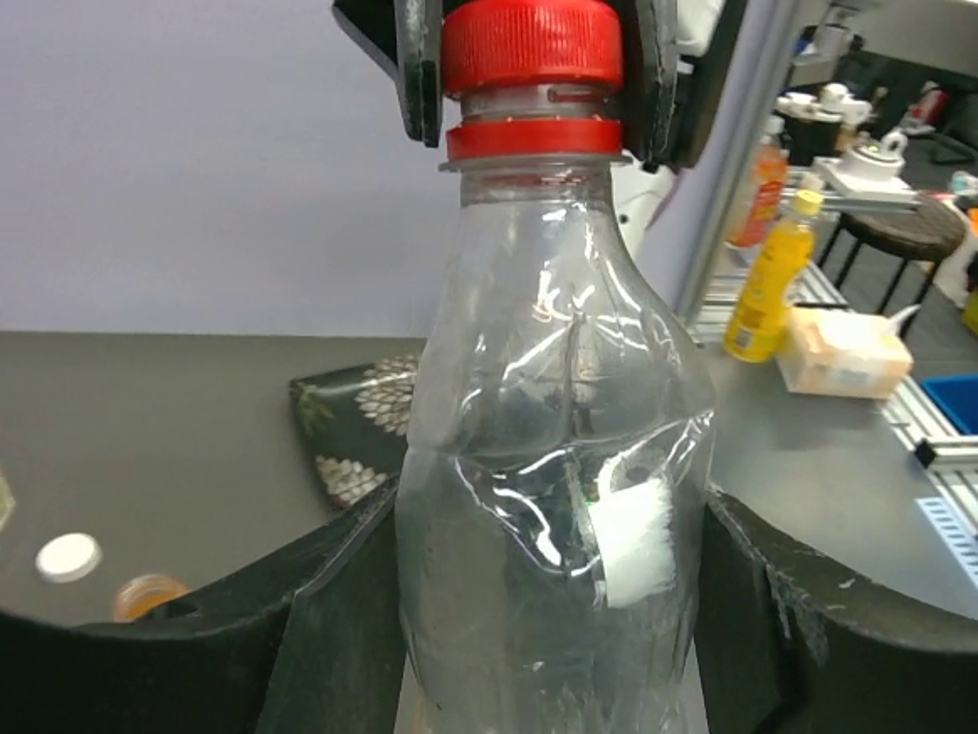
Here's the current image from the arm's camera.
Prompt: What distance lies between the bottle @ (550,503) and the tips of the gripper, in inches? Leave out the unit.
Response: 1.9

